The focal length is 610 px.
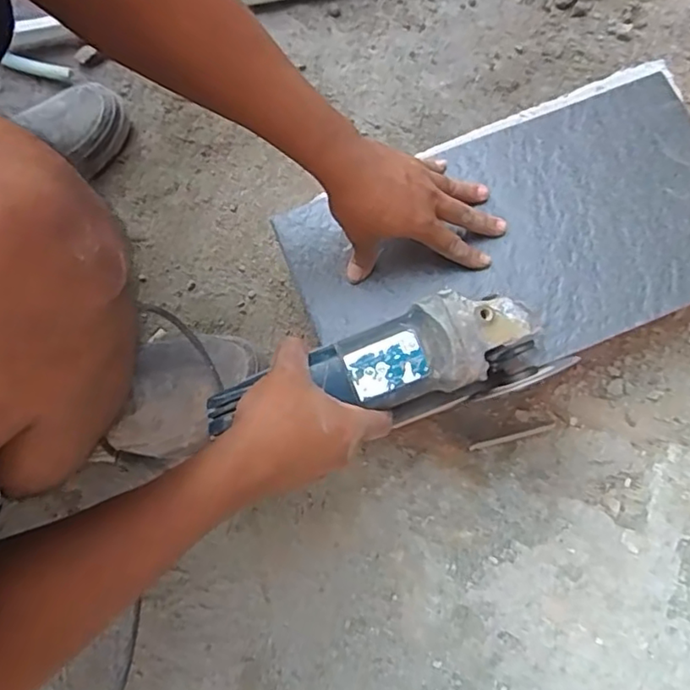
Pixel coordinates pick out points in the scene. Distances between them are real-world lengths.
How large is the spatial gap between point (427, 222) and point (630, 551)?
32.7 cm

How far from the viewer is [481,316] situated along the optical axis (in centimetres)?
45.0

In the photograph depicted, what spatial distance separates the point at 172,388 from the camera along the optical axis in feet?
1.84

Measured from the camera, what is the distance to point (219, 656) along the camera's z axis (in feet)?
1.79

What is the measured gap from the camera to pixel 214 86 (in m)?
0.37

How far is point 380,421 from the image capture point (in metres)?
0.46

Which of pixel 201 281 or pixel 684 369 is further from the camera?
pixel 201 281

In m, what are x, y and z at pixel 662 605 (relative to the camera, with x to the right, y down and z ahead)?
(0.261, 0.213, 0.502)

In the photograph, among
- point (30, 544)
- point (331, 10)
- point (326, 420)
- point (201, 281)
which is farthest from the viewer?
point (331, 10)

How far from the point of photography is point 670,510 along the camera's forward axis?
527 millimetres

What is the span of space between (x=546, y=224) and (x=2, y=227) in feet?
1.52

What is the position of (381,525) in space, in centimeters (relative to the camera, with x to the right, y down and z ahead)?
(3.4, 16.4, 56.0)

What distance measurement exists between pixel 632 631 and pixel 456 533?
0.519 ft

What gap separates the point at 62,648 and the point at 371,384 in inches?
9.65

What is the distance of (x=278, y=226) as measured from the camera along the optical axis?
0.56 m

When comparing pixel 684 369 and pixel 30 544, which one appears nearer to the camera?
pixel 30 544

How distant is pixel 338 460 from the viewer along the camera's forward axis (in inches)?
16.91

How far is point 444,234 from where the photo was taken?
50.0 cm

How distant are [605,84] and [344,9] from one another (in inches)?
13.69

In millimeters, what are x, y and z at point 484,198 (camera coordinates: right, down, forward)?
(126, -133, 543)

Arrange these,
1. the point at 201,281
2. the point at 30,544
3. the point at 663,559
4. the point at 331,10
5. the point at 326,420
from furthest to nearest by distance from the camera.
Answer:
the point at 331,10
the point at 201,281
the point at 663,559
the point at 326,420
the point at 30,544

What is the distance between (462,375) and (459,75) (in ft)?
1.42
